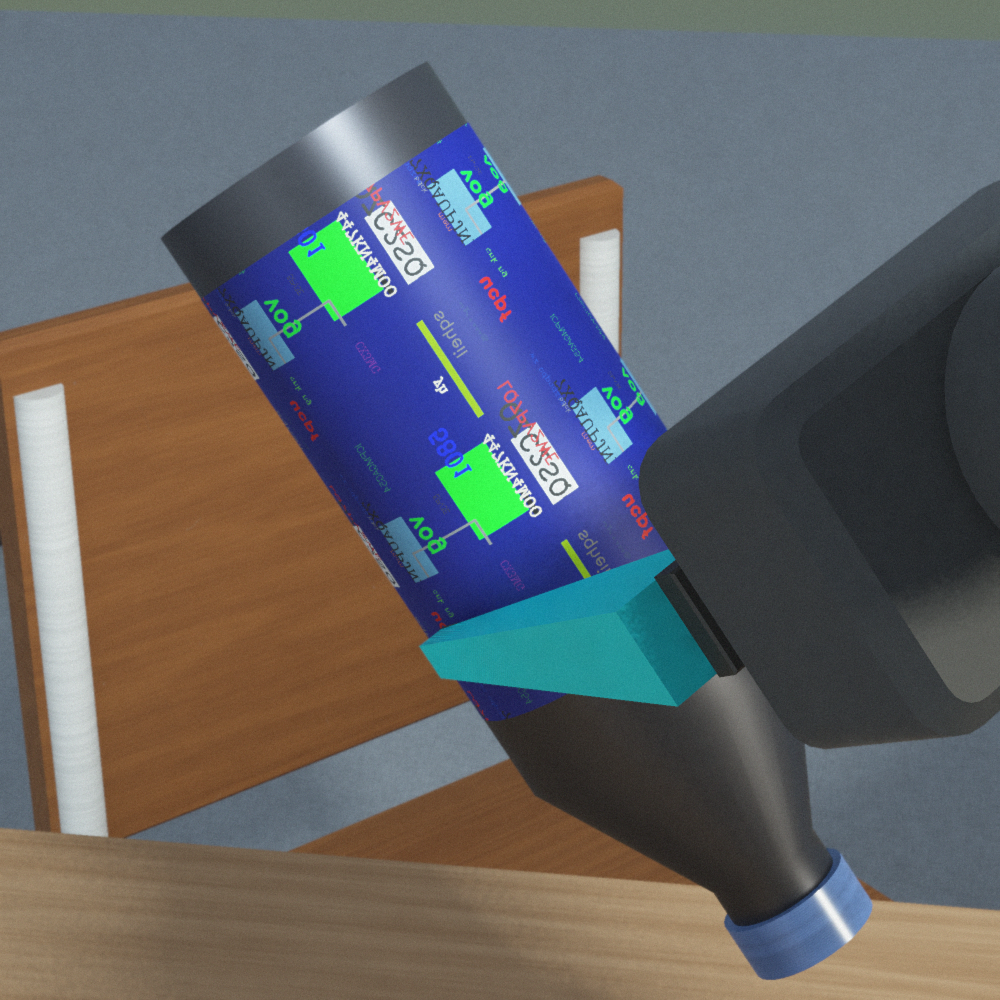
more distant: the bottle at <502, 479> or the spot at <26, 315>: spot at <26, 315>
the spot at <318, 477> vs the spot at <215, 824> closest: spot at <318, 477>
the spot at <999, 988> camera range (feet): 2.1
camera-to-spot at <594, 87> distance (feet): 15.1
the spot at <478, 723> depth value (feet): 8.3
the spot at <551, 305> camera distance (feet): 1.6
